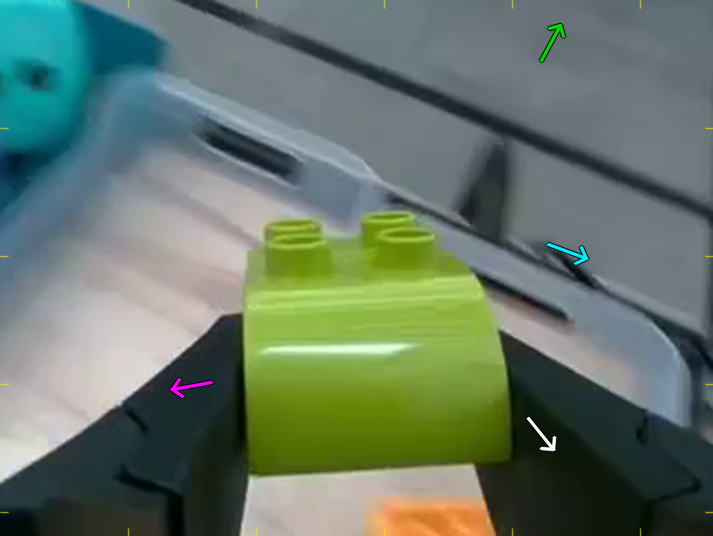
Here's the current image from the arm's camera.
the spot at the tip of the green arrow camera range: 245cm
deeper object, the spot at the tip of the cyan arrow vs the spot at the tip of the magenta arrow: The spot at the tip of the cyan arrow
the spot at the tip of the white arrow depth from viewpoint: 8cm
